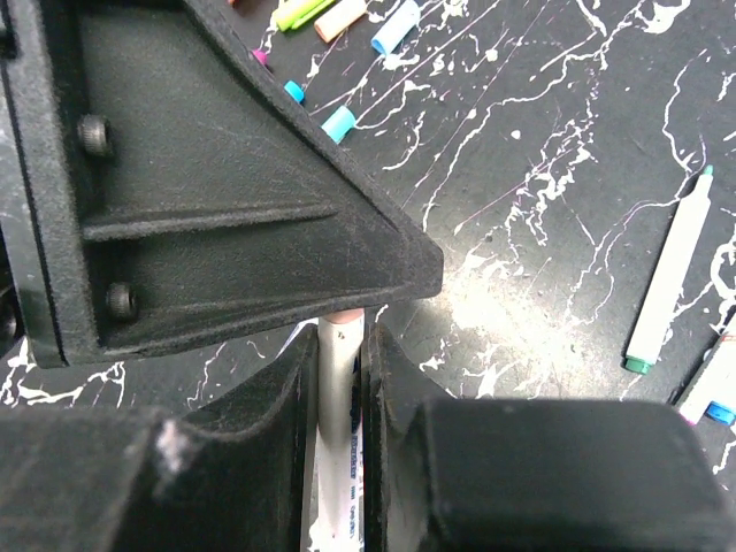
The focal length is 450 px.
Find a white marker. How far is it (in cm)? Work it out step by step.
Position in the image: (656, 316)
Endpoints: (636, 372), (707, 165)
Apparent size = sqrt((707 - 636)^2 + (372 - 165)^2) = 219 px
Real size ≈ 11.1 cm
Depth = focal length * real size / apparent size = 450 * 11.1 / 219 = 22.8 cm
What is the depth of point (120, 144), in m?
0.080
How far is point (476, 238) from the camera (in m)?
0.244
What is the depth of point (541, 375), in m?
0.234
